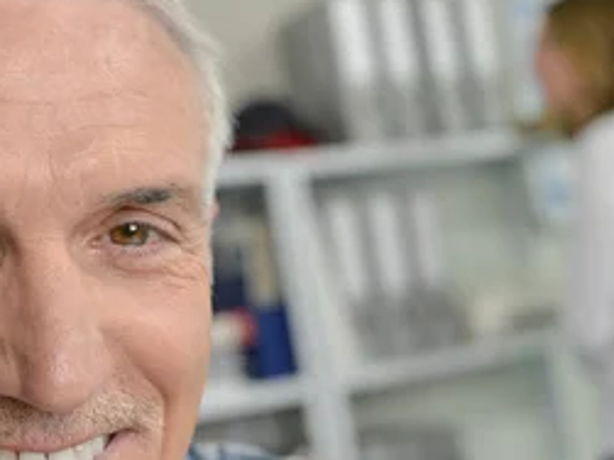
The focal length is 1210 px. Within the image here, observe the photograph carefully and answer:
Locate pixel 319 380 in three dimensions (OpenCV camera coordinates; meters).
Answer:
(0.03, 0.33, 2.65)

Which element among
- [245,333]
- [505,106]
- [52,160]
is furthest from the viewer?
[505,106]

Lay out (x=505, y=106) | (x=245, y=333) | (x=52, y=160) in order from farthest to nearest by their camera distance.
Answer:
(x=505, y=106) → (x=245, y=333) → (x=52, y=160)

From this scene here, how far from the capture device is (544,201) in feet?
10.9

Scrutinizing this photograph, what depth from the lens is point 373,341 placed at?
2804 mm

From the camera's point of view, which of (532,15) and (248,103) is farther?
(532,15)

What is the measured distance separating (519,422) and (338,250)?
2.75ft

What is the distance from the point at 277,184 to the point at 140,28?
1.88m

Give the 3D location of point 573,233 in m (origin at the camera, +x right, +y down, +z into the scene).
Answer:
(0.54, 0.01, 2.48)

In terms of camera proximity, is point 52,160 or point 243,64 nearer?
point 52,160

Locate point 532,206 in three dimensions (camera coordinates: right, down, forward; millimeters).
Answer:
(607, -61, 3326)

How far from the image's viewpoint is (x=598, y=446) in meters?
3.36

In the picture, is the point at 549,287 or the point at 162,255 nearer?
the point at 162,255

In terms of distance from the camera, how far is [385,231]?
282 cm

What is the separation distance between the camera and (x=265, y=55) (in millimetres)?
3130

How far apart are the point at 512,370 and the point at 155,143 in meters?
2.60

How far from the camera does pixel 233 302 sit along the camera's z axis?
2.72 m

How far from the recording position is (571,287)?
2481 millimetres

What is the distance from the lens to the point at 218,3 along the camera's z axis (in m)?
3.10

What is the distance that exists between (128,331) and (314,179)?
2300 millimetres

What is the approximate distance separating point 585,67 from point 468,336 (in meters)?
0.73

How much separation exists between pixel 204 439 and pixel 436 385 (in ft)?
2.40

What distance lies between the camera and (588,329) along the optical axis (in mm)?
2436
